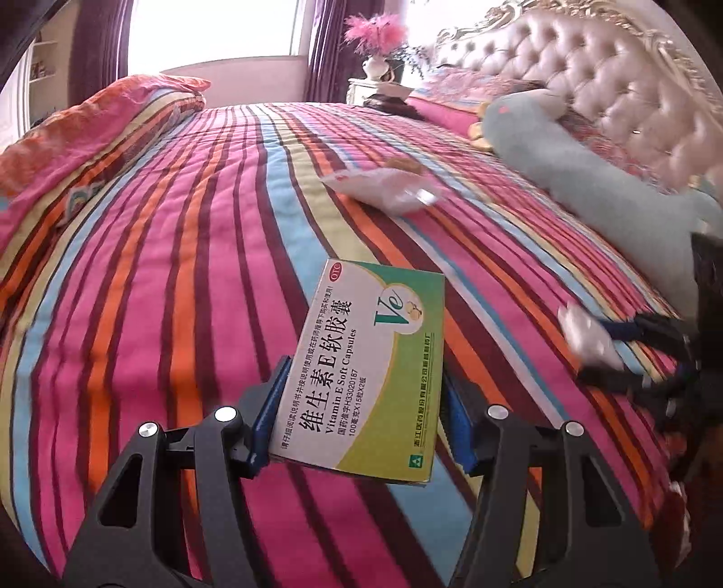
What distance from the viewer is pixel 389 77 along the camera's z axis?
1.575 metres

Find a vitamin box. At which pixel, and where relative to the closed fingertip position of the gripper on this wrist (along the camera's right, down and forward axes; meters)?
[366,367], offset (0.002, -0.010, -0.040)

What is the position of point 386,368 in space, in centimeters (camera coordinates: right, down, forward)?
(0.9, 2.5, 9.1)

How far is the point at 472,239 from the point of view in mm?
279

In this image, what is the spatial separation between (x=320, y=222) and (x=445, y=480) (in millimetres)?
234

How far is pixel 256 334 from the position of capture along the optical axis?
0.162 m

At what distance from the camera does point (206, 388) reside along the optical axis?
0.129 metres

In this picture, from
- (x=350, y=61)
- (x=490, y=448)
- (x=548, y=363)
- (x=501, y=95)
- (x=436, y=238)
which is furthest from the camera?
(x=350, y=61)

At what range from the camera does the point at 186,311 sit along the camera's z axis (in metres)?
0.161

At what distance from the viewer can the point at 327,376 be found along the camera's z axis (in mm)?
89

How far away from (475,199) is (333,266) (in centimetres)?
34.3

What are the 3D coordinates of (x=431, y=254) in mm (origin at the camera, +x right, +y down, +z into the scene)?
(65, -36, 245)

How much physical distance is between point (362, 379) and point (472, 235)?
9.91 inches

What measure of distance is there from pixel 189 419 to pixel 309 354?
89mm

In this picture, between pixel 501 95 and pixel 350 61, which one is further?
pixel 350 61

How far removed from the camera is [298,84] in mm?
1926

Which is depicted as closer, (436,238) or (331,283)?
(331,283)

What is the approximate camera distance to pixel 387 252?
0.237m
